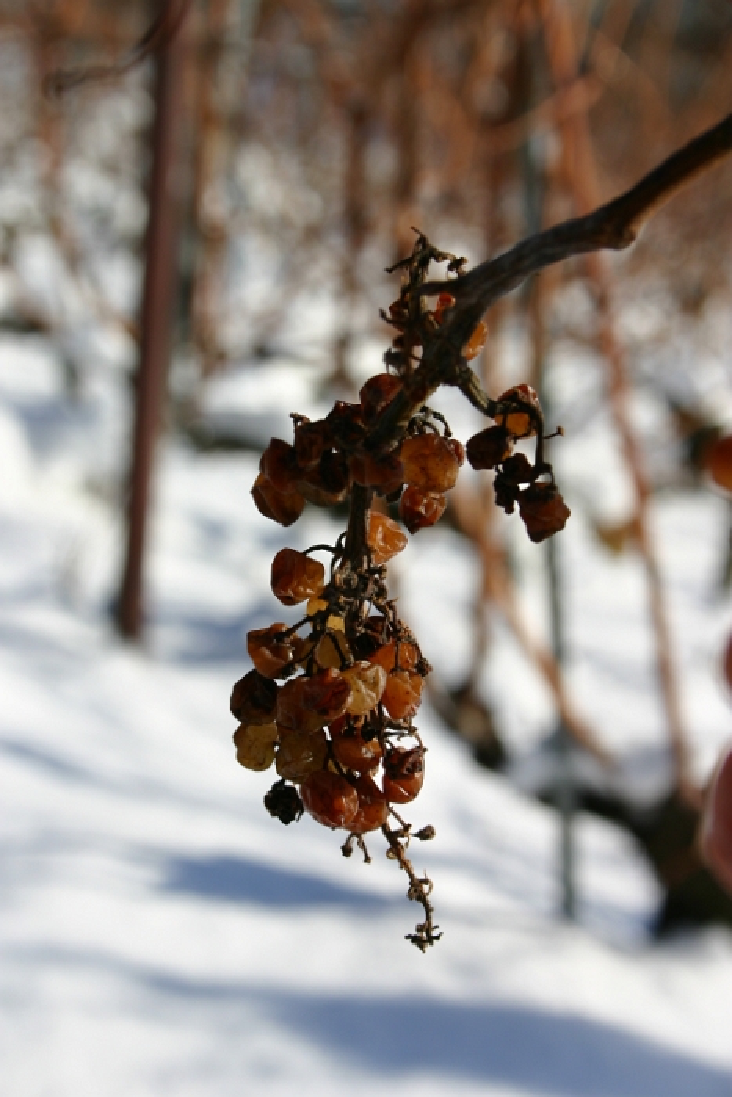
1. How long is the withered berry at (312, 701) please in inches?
0.6 inches.
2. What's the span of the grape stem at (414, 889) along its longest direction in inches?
1.0 inches.
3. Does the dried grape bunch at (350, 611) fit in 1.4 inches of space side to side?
No.
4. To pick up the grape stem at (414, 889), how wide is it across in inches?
0.2 inches.
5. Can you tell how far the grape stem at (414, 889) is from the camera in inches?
11.0 inches.
